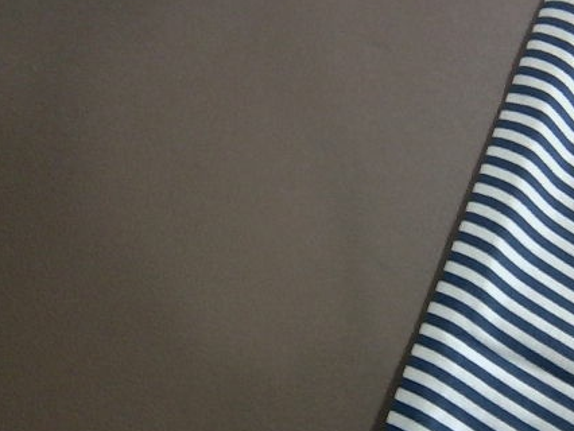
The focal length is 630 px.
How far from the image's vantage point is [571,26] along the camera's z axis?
0.194 metres

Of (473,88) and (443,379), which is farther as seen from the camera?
(473,88)

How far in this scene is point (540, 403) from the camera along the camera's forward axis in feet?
0.559

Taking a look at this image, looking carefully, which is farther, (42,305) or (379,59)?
(379,59)

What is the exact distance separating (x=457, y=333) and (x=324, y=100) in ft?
0.251

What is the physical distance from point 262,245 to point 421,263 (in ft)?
0.148

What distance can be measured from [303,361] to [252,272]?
0.028 m

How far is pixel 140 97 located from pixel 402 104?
0.075 metres

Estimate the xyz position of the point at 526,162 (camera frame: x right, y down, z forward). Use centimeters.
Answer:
(7.1, -1.6, 18.3)

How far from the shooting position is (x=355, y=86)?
184mm

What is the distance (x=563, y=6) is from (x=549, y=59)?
0.021 m

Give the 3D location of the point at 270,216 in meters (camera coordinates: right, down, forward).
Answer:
(-0.005, 0.000, 0.174)

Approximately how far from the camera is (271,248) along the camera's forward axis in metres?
0.172

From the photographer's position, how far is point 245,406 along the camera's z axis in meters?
0.163

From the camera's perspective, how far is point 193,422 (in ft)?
0.526

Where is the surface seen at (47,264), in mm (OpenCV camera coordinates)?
(-62, 13, 165)

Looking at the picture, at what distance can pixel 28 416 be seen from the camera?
157 millimetres

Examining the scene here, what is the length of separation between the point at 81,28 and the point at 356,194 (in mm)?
90

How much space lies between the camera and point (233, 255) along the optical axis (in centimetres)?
17.0

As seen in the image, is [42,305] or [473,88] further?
[473,88]

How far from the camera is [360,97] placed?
18.4 cm
